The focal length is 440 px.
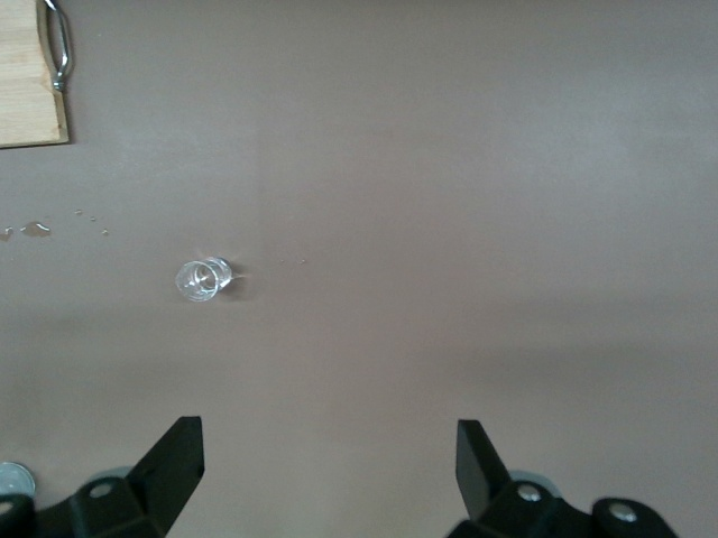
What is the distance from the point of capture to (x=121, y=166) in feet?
1.804

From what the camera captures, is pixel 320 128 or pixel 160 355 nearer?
pixel 320 128

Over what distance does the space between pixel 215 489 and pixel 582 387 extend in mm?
533

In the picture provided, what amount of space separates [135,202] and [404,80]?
37.5 cm

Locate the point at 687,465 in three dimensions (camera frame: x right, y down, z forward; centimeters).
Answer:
(45.2, 27.1, 59.9)

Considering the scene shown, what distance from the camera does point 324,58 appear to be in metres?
0.526

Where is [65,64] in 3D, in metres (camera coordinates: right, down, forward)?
(-0.364, -0.254, 0.528)

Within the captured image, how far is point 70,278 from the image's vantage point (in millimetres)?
573

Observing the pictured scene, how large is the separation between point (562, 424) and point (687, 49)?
1.628 feet

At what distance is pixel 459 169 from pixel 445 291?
157 mm

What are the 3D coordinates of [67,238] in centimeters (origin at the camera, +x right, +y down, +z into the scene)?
(-38.6, -4.3, 56.5)

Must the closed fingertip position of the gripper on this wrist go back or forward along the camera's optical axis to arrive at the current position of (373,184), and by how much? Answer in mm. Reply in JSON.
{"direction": "forward", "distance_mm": 385}

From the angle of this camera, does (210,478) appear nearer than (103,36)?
No

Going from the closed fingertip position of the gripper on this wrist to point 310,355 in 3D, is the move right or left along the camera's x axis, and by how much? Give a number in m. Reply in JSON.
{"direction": "left", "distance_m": 0.059}

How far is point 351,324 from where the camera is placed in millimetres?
577

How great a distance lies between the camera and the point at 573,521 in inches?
3.99

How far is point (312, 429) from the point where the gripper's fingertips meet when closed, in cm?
47.0

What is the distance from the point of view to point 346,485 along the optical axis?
614 millimetres

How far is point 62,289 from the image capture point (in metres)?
0.576

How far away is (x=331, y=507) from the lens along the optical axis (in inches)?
24.38

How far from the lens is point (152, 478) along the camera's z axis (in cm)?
11.4

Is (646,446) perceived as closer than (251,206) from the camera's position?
No

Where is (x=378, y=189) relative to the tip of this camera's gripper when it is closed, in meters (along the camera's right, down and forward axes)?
(0.032, -0.162, 0.385)

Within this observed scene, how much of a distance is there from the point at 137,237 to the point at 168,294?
0.084 metres

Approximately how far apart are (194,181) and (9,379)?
0.385 m
